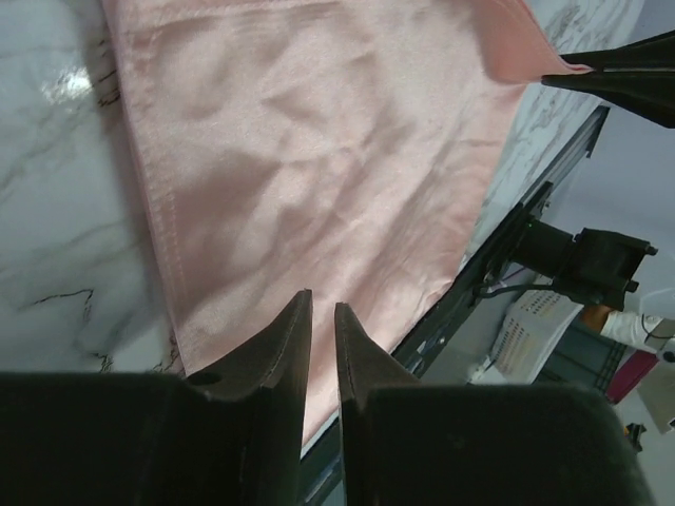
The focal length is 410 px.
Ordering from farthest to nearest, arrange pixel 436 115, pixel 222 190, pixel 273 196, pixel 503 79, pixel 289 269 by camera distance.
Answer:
pixel 503 79
pixel 436 115
pixel 289 269
pixel 273 196
pixel 222 190

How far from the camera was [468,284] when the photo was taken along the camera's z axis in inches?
18.99

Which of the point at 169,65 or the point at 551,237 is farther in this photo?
the point at 551,237

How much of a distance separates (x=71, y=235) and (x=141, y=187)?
0.069 feet

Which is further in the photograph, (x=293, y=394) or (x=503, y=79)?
(x=503, y=79)

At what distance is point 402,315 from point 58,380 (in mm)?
293

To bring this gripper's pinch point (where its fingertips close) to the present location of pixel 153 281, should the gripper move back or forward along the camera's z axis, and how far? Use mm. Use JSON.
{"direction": "back", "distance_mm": 20}

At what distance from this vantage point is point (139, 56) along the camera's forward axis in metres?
0.09

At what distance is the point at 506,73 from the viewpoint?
9.45 inches

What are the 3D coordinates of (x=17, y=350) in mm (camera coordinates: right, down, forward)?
(-83, 24, 105)

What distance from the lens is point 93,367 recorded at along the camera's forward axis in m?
0.13

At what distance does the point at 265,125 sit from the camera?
0.440 ft

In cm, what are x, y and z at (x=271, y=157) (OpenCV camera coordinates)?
(-2.4, -3.5, 14.3)

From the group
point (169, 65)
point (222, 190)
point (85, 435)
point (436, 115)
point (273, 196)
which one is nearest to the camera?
point (85, 435)

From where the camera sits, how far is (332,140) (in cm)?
16.4

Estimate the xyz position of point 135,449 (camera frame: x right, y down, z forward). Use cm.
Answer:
(-1.7, 1.6, 3.3)

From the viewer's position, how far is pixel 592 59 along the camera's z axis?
0.661 feet

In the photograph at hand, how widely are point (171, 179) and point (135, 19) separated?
40 millimetres

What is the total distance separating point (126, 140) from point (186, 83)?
0.02 metres

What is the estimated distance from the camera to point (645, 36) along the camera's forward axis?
562 mm

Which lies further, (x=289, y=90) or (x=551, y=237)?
(x=551, y=237)

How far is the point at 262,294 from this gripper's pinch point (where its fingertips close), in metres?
0.04

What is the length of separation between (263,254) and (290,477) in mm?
86

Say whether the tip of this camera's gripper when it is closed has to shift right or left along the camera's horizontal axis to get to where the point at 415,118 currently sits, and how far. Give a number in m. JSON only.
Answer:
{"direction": "right", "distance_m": 0.044}

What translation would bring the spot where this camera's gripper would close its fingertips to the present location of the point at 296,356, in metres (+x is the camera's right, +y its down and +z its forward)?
(-0.005, 0.007, -0.041)

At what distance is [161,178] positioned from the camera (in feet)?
0.37

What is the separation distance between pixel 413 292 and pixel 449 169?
3.93 inches
